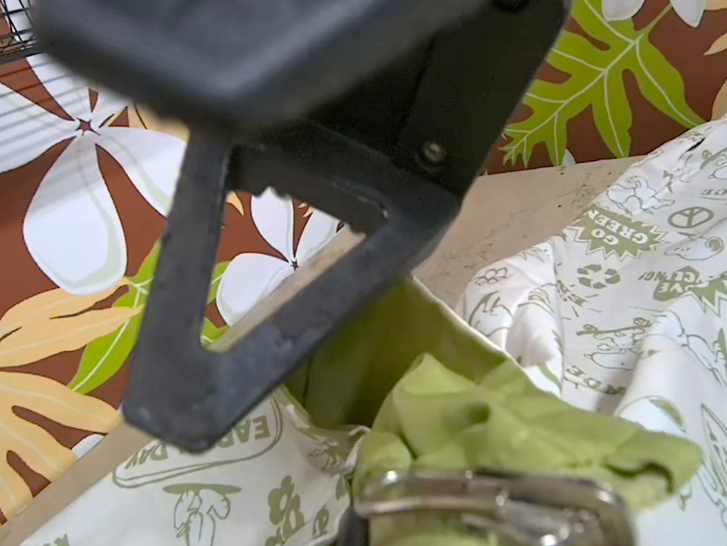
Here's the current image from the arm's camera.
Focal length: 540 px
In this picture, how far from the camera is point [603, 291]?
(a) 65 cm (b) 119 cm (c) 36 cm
(c) 36 cm
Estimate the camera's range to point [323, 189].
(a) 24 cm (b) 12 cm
(b) 12 cm
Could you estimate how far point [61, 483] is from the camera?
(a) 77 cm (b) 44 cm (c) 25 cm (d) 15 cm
(b) 44 cm
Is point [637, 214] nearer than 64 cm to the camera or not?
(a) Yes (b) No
(a) Yes
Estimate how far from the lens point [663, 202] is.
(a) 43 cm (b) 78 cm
(a) 43 cm
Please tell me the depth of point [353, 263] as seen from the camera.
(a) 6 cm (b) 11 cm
(b) 11 cm
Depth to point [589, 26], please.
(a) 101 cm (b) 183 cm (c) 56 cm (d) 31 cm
(c) 56 cm
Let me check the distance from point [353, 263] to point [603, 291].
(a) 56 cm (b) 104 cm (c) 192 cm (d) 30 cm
(d) 30 cm
